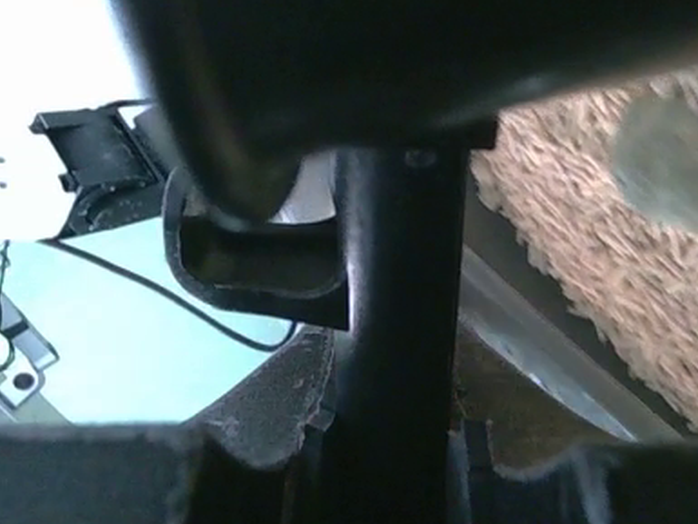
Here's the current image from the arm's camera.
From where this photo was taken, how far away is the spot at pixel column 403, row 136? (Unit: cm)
about 6.4 cm
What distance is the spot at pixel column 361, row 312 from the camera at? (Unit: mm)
about 78 mm
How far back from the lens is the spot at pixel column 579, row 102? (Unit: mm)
about 147 mm
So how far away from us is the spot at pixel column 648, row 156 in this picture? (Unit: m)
about 0.129 m
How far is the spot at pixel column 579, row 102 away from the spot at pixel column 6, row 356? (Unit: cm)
about 97.2 cm
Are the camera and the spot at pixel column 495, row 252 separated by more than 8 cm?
yes
